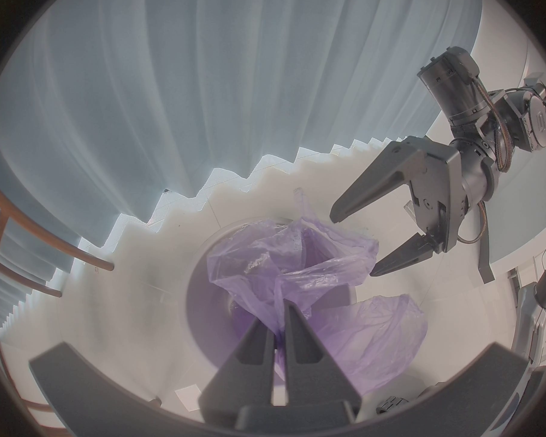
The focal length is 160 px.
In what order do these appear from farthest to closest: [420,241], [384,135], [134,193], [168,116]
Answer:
[384,135] > [134,193] > [168,116] > [420,241]

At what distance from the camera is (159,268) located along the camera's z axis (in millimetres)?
387

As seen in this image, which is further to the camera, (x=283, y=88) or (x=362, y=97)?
(x=362, y=97)

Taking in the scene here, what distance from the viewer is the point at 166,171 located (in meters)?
0.394

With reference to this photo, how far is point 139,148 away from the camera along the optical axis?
32.8 centimetres

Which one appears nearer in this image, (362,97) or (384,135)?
(362,97)

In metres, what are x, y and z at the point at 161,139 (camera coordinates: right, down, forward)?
(-0.259, -0.183, 0.294)

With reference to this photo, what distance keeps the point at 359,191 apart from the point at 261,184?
52.6cm

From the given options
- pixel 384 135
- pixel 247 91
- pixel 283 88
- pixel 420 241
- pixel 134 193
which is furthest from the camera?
pixel 384 135

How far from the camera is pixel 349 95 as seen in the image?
45.0 centimetres

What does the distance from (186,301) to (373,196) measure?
0.215 meters

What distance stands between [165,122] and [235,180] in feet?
1.148

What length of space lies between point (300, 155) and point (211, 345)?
2.466 ft

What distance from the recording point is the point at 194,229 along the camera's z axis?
0.465 metres

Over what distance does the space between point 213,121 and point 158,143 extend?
0.567 ft

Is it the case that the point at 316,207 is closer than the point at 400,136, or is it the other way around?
the point at 316,207

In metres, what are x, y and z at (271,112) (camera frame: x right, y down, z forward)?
(-0.006, -0.360, 0.472)

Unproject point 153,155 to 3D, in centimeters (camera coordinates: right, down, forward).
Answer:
(-33.6, -17.7, 35.6)

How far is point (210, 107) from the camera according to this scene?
36.3 cm

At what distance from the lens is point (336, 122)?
1.818ft

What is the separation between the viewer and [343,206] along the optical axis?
0.316ft

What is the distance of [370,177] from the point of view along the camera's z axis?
87 millimetres

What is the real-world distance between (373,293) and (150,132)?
75.7cm
